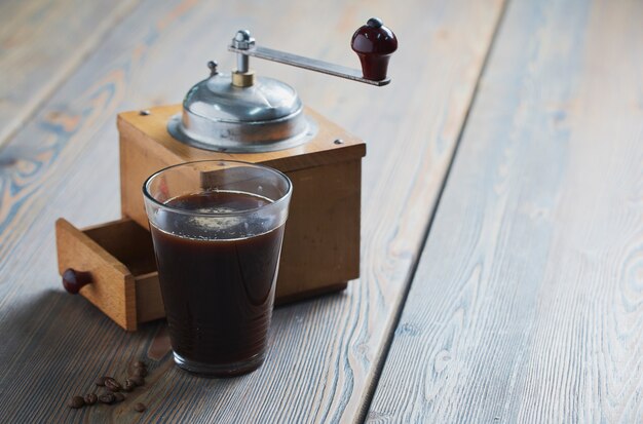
### Calculate the distance from the glass of coffee at (217, 259) to the grinder drawer at (112, 269). Measure in cm. Roughly is fine. Number only.
10

### Identify whichever of the surface at (418, 228) and the grinder drawer at (112, 269) lies farther from the camera.
surface at (418, 228)

### How far back from the lens is the dark red wooden knob at (374, 48)? Measure in cm. Roughly is fine. Number only.
92

### farther from camera: the surface at (344, 319) than the surface at (16, 186)?
no

### Give me the direct distance from the dark red wooden knob at (374, 48) to the surface at (418, 228). Measure in cm. Roughly is fine. Number only.
22

### Estimate how far from the lens the glass of coffee at (217, 259) is. Measure in cm. Roughly is fine. Number only.
88

